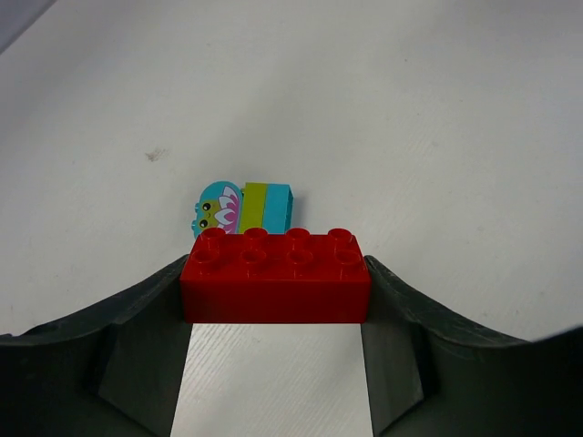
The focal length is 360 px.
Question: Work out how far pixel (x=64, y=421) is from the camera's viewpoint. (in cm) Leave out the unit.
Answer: 6.4

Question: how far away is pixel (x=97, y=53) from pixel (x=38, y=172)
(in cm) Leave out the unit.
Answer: 15.3

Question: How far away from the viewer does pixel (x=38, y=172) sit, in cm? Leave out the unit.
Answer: 36.7

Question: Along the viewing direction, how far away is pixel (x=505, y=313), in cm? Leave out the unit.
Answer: 27.9

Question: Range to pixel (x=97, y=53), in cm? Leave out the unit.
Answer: 40.4

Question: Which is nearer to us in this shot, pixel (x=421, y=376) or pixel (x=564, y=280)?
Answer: pixel (x=421, y=376)

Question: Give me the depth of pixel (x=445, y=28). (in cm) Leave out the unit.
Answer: 35.9

